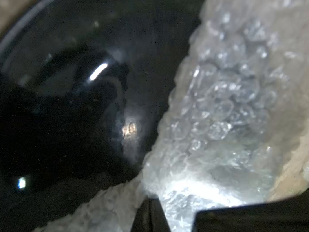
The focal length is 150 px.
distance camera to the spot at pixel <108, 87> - 6.6 centimeters.
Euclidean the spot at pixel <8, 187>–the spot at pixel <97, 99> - 4.9 centimeters.
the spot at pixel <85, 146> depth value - 6.8 centimeters.
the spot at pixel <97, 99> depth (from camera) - 6.5 centimeters.
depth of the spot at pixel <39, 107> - 5.6 centimeters.
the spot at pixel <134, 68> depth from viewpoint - 6.9 centimeters.
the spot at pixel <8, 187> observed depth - 5.8 centimeters.
